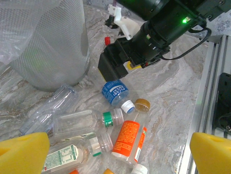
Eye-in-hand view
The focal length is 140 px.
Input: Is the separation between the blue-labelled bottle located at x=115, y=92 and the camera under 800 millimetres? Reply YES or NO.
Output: YES
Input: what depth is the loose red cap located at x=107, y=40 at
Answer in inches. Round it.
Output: 19 inches.
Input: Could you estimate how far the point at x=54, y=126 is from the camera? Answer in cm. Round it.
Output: 32 centimetres.
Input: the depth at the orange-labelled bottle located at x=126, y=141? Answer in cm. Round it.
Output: Roughly 29 centimetres from the viewpoint.
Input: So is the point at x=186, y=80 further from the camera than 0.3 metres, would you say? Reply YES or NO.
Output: YES
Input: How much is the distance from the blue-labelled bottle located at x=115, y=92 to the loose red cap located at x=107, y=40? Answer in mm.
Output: About 219 millimetres apart.
